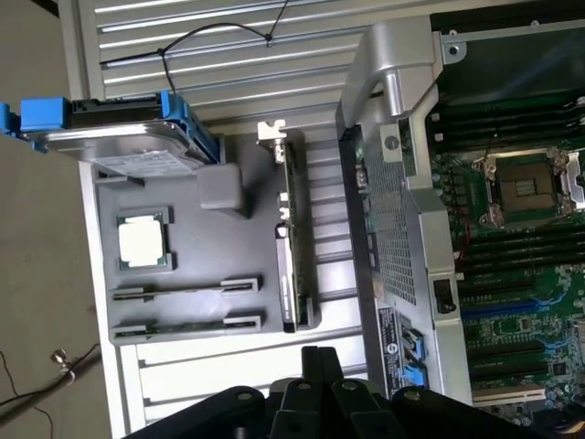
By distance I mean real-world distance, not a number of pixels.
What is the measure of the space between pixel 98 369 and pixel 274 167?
1149mm

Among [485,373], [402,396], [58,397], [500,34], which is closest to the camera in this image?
[402,396]

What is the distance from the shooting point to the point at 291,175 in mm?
311

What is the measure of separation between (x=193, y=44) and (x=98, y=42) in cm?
10.6

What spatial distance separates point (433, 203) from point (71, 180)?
1.322m

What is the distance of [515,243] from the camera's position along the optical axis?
0.357m

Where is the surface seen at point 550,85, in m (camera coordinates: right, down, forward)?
(0.247, -0.132, 0.339)

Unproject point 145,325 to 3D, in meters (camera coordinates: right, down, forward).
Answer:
(-0.143, 0.099, 0.350)

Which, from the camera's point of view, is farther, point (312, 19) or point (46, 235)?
point (46, 235)

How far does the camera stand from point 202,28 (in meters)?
0.386

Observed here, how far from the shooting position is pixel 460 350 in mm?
204

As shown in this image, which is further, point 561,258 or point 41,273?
point 41,273

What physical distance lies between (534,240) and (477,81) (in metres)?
0.169

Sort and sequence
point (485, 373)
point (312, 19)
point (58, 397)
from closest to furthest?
1. point (485, 373)
2. point (312, 19)
3. point (58, 397)

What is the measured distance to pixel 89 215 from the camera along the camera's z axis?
380 millimetres

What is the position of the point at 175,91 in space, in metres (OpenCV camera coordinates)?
(-0.126, -0.143, 0.387)

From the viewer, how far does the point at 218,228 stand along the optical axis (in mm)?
373

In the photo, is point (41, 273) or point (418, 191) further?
point (41, 273)

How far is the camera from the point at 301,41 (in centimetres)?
38.8

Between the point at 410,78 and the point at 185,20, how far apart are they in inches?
11.43

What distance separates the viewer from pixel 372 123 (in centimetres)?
30.3

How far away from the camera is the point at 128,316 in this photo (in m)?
0.366

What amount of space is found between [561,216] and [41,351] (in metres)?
1.457
